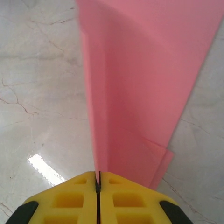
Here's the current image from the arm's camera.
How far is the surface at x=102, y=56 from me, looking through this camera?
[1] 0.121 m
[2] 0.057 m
1
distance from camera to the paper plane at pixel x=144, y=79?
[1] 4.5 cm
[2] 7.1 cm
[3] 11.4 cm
3
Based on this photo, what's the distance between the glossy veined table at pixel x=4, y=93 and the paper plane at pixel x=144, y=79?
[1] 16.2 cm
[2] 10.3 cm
2
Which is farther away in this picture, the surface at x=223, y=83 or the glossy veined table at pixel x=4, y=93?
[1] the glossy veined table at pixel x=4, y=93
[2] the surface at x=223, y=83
1
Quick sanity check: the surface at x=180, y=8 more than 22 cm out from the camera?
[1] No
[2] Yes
1
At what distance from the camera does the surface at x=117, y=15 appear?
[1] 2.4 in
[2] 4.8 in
2
